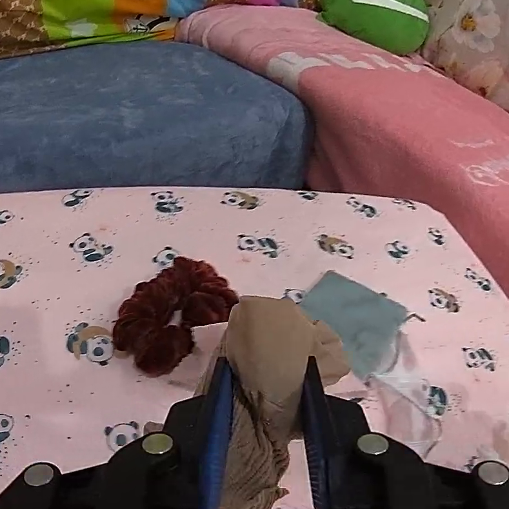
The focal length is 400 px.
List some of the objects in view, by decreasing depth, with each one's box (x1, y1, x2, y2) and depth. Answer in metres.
gray-green cloth pouch: [300, 271, 408, 380], 0.286 m
white plastic bag: [370, 332, 442, 459], 0.254 m
brown scrunchie: [113, 257, 238, 376], 0.229 m

